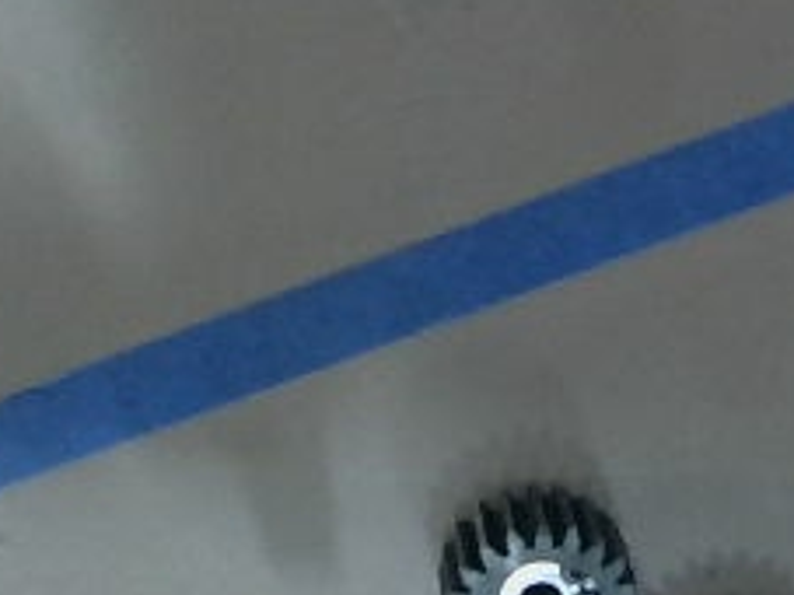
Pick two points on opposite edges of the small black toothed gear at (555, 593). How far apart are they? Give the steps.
True size ≈ 2.2 cm
Edges: (442, 593), (634, 593)
Apparent size = 634 - 442 = 192 px
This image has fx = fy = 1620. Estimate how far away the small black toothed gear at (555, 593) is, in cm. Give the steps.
Depth = focal length * true size / apparent size = 1620 * 2.2 / 192 = 18.6 cm
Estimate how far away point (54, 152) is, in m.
0.169
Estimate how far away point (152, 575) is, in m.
0.181
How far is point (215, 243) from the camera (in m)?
0.173
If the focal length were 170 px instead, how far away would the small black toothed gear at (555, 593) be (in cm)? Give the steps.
Depth = focal length * true size / apparent size = 170 * 2.2 / 192 = 1.9 cm
